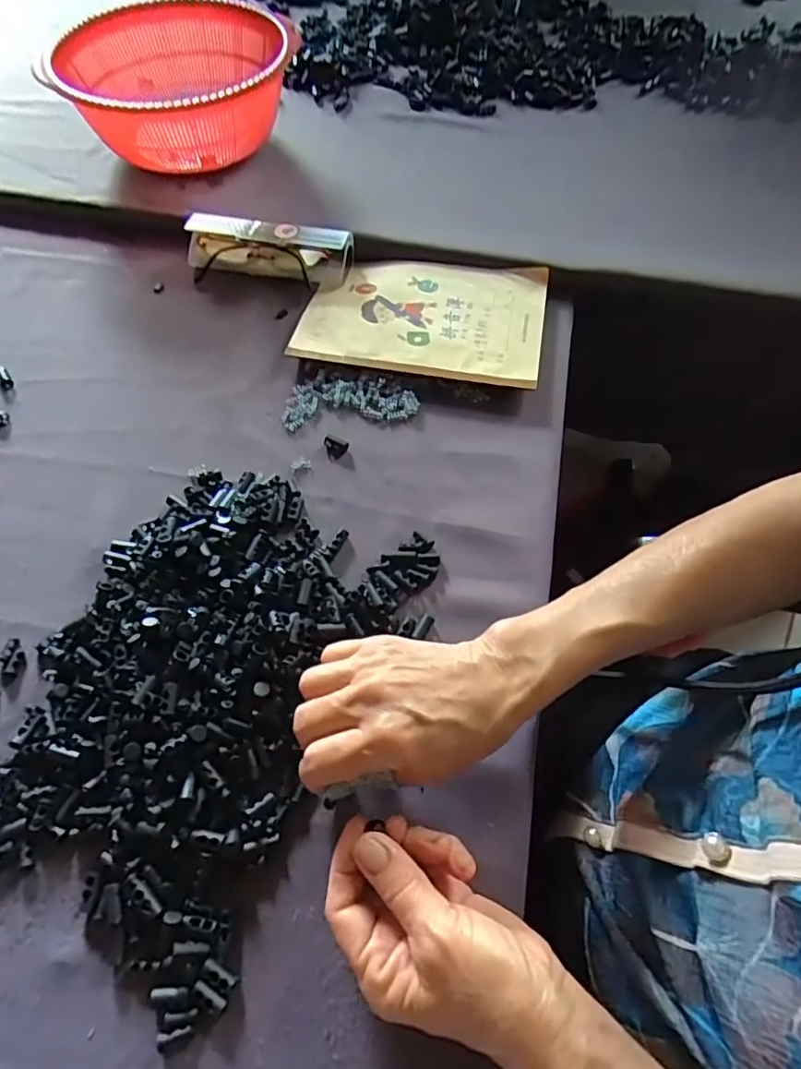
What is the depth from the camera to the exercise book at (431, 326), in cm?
50.8
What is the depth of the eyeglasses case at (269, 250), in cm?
53.7
